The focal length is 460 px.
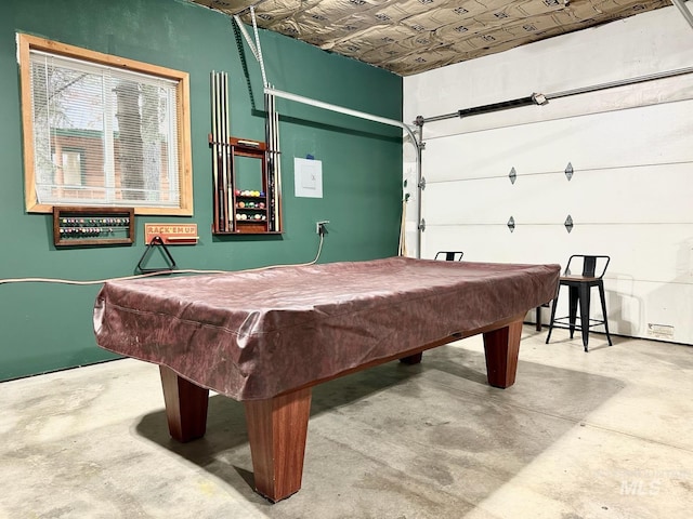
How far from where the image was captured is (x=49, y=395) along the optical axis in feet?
9.04

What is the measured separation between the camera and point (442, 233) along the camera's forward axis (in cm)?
556

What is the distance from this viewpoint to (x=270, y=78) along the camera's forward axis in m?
4.44

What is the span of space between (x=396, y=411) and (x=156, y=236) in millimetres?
2377

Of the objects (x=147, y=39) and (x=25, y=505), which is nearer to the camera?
(x=25, y=505)

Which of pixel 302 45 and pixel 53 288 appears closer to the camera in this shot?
pixel 53 288

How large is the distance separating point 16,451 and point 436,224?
15.1 ft

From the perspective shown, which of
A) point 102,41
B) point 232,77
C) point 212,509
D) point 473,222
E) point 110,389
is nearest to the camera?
point 212,509

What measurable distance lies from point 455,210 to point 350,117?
163cm

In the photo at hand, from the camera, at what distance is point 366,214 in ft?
17.9

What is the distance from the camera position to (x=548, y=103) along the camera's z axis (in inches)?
183

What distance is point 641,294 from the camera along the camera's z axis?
163 inches

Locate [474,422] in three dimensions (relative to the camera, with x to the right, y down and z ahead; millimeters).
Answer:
(636, 808, 2279)

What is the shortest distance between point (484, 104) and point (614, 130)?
4.60ft

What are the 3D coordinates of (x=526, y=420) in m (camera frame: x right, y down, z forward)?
(0.90, 0.81, 2.30)

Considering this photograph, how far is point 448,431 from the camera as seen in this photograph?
2168 mm

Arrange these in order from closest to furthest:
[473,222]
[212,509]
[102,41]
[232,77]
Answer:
[212,509] < [102,41] < [232,77] < [473,222]

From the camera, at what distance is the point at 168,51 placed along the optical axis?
3732 millimetres

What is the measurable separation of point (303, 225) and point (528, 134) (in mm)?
2522

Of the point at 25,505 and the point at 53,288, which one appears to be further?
the point at 53,288

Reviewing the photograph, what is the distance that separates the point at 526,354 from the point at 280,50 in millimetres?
3603

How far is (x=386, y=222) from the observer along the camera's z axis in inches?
225

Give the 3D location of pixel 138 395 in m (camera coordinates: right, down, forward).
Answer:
(-1.25, 0.82, 2.76)
